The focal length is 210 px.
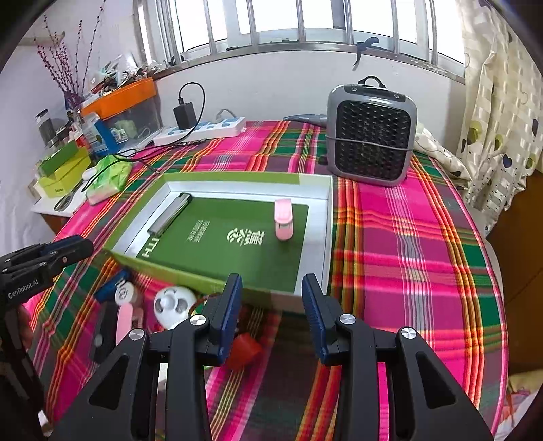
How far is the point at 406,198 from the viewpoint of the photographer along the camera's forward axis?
24.0 cm

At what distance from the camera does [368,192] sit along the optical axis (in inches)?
9.83

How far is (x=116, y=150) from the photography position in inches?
21.60

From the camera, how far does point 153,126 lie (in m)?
0.613

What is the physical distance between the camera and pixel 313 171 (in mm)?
294

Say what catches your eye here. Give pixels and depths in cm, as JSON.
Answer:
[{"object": "green box", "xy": [217, 282], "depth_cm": 14.6}, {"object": "grey heater", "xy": [372, 136], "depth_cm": 21.1}]

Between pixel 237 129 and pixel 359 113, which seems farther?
pixel 237 129

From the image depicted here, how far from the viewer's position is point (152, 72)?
18.90 inches

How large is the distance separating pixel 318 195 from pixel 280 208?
0.201 feet

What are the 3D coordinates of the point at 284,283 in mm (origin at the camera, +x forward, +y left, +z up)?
(176, -13, -48)

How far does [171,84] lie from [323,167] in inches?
25.26

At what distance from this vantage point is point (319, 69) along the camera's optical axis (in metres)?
0.453

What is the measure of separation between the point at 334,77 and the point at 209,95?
39.7 centimetres

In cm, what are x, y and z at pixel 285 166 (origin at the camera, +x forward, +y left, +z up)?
(30.8, -2.4, 9.4)

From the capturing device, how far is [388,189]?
0.256 m

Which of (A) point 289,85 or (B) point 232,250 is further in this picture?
(A) point 289,85

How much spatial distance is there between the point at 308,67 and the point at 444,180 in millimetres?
461
